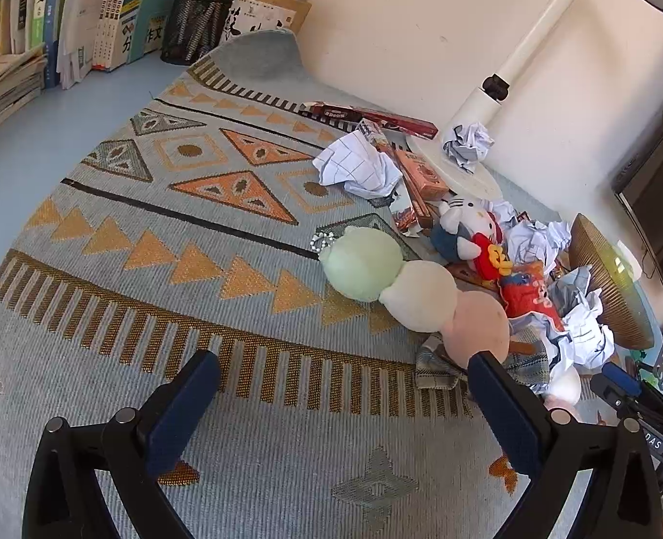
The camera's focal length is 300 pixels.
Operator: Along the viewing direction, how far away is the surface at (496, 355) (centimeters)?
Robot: 13.0
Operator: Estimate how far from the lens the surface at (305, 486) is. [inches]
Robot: 3.9
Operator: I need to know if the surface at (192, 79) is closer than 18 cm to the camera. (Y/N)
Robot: N
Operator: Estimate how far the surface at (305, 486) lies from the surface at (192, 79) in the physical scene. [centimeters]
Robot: 34.6
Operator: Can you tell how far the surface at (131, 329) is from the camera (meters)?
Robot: 0.107
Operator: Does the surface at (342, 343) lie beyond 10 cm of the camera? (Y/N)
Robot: Y
